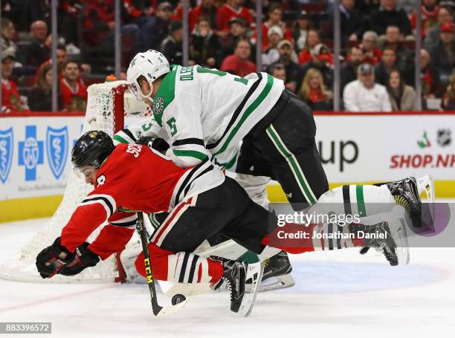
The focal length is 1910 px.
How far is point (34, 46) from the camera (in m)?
15.586
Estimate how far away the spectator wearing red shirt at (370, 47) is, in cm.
1739.1
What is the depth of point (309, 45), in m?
16.984
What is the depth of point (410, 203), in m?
8.367
